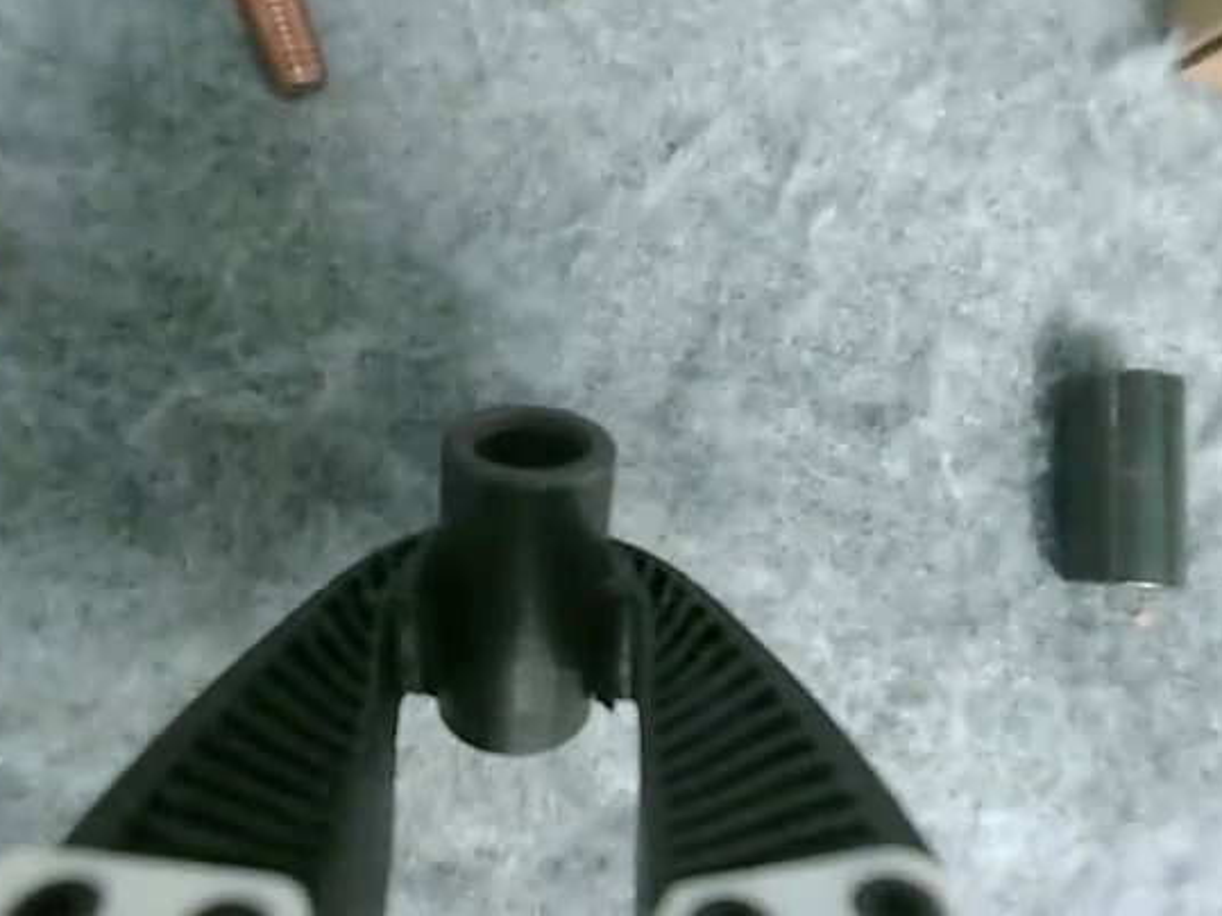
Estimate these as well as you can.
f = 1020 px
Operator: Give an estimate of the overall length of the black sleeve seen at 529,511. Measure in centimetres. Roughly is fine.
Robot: Looks like 4 centimeters.
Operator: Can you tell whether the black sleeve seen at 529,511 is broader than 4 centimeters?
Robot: Nope
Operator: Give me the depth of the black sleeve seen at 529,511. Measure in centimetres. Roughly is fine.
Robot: I'd say 10 centimeters.
